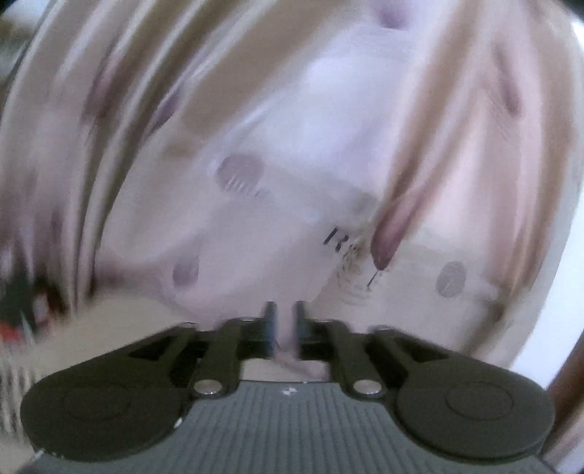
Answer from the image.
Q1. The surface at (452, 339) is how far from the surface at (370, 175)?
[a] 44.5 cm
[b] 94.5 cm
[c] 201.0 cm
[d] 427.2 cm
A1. [a]

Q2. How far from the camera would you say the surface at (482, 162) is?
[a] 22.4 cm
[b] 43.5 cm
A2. [b]

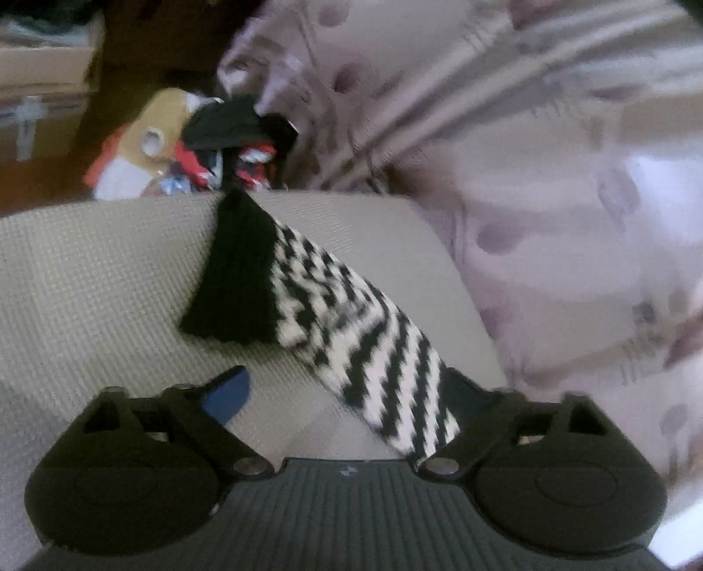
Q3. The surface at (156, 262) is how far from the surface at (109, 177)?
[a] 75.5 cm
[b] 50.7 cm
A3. [b]

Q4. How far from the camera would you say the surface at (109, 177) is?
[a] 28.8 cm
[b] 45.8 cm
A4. [b]

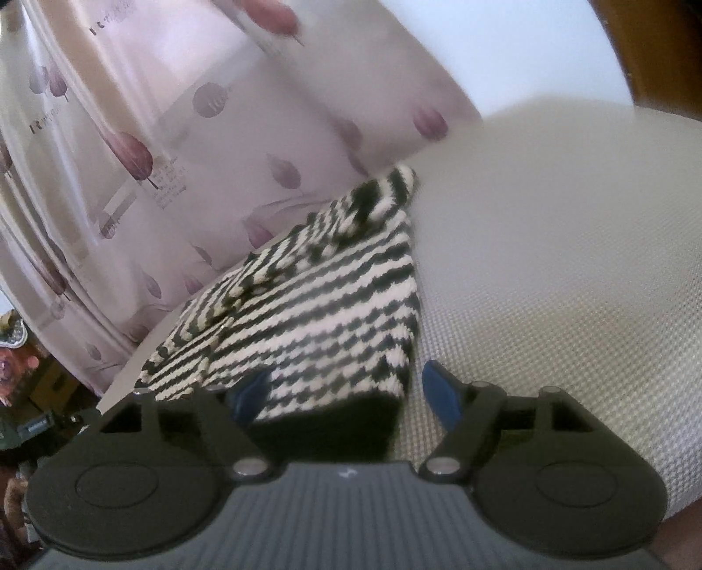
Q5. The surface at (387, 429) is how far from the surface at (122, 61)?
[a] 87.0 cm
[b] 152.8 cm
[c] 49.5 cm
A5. [a]

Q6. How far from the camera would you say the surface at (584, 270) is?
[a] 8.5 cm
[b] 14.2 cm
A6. [b]

